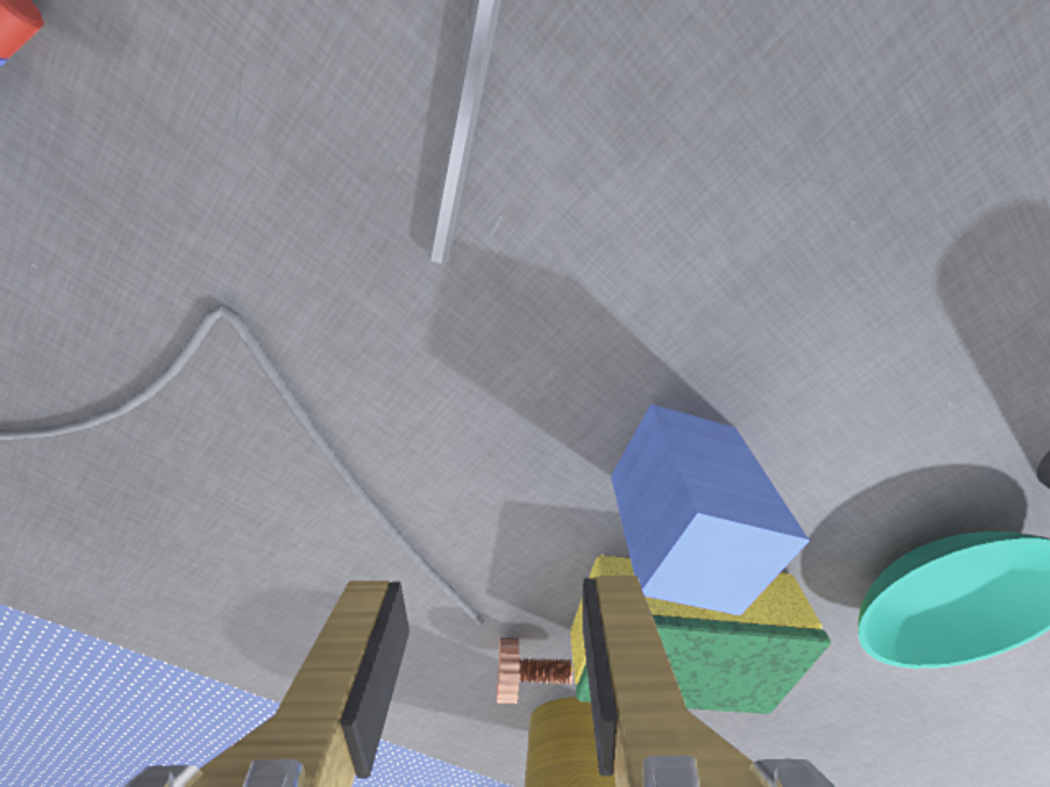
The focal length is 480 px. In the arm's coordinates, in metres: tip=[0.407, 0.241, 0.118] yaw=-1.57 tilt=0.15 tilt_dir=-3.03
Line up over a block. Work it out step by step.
Block: at (701, 514)
Going straight down, the gripper lands at: (504, 384)
Offset right in the image ~ 0.055 m
Offset up in the image ~ -0.011 m
Image right, in the arm's axes = (cos(yaw), sin(yaw)) = (cos(-1.57), sin(-1.57)) = (0.001, -1.000)
Image up, in the arm's axes = (-sin(yaw), cos(yaw)) = (1.000, 0.001)
Move = offset right * image right + offset up * image up = 0.055 * (0.001, -1.000) + (-0.011) * (1.000, 0.001) = (-0.011, -0.055) m
Goal = tip + move = (0.407, 0.241) + (-0.011, -0.055) = (0.396, 0.186) m
Length of the move = sqrt((-0.011)**2 + (-0.055)**2) = 0.056 m
Lined up to begin with (within 0.02 m)? 0.056 >= 0.02, so no
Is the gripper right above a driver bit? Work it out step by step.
Driver bit: at (463, 125)
Going straight down, the gripper lands at: (504, 384)
Offset right in the image ~ -0.006 m
Offset up in the image ~ 0.082 m
Image right, in the arm's axes = (cos(yaw), sin(yaw)) = (cos(-1.57), sin(-1.57)) = (0.001, -1.000)
Image up, in the arm's axes = (-sin(yaw), cos(yaw)) = (1.000, 0.001)
Move = offset right * image right + offset up * image up = -0.006 * (0.001, -1.000) + 0.082 * (1.000, 0.001) = (0.082, 0.006) m
Goal = tip + move = (0.407, 0.241) + (0.082, 0.006) = (0.489, 0.247) m
Length of the move = sqrt(0.082**2 + 0.006**2) = 0.082 m
Lined up (within 0.02 m)? 0.082 >= 0.02, so no
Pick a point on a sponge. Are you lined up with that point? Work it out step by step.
Sponge: at (725, 645)
Going straight down, the gripper lands at: (504, 384)
Offset right in the image ~ 0.088 m
Offset up in the image ~ -0.110 m
Image right, in the arm's axes = (cos(yaw), sin(yaw)) = (cos(-1.57), sin(-1.57)) = (0.001, -1.000)
Image up, in the arm's axes = (-sin(yaw), cos(yaw)) = (1.000, 0.001)
Move = offset right * image right + offset up * image up = 0.088 * (0.001, -1.000) + (-0.110) * (1.000, 0.001) = (-0.110, -0.088) m
Goal = tip + move = (0.407, 0.241) + (-0.110, -0.088) = (0.297, 0.153) m
Length of the move = sqrt((-0.110)**2 + (-0.088)**2) = 0.141 m
Lined up (within 0.02 m)? 0.141 >= 0.02, so no
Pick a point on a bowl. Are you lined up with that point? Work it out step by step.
Bowl: at (958, 600)
Going straight down, the gripper lands at: (504, 384)
Offset right in the image ~ 0.219 m
Offset up in the image ~ -0.132 m
Image right, in the arm's axes = (cos(yaw), sin(yaw)) = (cos(-1.57), sin(-1.57)) = (0.001, -1.000)
Image up, in the arm's axes = (-sin(yaw), cos(yaw)) = (1.000, 0.001)
Move = offset right * image right + offset up * image up = 0.219 * (0.001, -1.000) + (-0.132) * (1.000, 0.001) = (-0.132, -0.219) m
Goal = tip + move = (0.407, 0.241) + (-0.132, -0.219) = (0.275, 0.022) m
Length of the move = sqrt((-0.132)**2 + (-0.219)**2) = 0.256 m
Lined up (within 0.02 m)? 0.256 >= 0.02, so no
